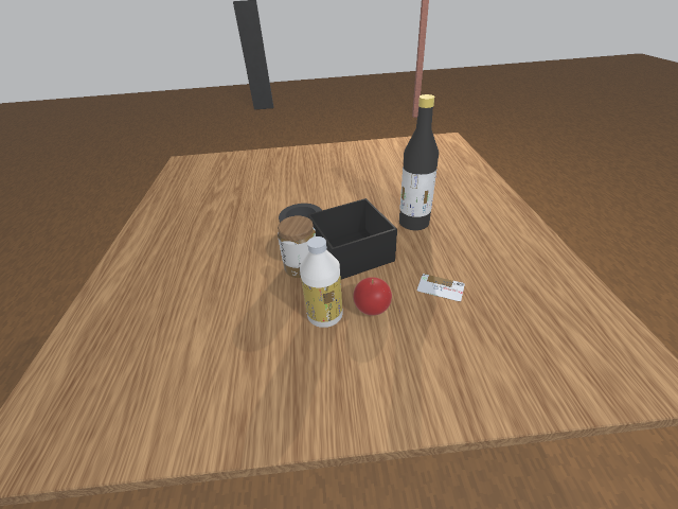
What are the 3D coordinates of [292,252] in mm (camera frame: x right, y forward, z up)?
(-92, 700, 3)

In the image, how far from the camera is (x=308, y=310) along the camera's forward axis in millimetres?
633

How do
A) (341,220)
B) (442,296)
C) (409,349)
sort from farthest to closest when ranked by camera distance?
(341,220) > (442,296) > (409,349)

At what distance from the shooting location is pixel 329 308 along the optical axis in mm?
616

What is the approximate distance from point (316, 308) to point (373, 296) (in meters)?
0.103

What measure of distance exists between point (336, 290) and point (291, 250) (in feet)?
0.484

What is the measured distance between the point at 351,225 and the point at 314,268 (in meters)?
0.303

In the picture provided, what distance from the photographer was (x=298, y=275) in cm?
73.8

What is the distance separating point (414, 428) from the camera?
1.631ft

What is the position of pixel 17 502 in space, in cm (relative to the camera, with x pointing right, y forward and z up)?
(-43.2, 47.1, -33.3)

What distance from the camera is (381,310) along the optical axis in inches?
24.84

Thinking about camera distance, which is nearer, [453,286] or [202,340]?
[202,340]

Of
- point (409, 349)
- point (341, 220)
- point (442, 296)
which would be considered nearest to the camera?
point (409, 349)

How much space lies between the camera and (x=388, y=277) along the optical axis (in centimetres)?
73.9

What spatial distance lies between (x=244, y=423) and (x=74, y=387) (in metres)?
0.303

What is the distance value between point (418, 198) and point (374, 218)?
0.112 metres

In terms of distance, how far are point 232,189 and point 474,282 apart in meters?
0.748

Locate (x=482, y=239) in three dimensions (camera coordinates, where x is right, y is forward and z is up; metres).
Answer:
(0.337, 0.823, 0.036)

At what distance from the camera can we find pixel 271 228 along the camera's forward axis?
2.956 feet

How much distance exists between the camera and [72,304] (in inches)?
28.51

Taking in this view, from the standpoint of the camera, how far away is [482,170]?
108.8 cm

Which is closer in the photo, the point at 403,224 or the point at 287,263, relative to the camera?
the point at 287,263
